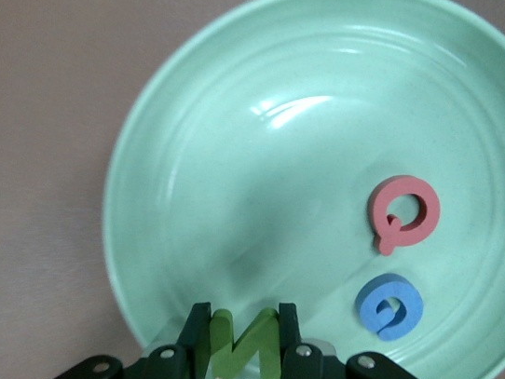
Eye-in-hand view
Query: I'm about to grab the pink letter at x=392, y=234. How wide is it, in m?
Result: Somewhere near 0.032 m.
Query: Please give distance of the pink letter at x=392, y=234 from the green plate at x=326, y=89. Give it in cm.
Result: My estimate is 7.3 cm.
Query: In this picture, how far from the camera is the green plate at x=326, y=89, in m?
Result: Roughly 0.160 m from the viewpoint.
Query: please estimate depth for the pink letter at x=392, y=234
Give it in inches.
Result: Approximately 6.6 in.
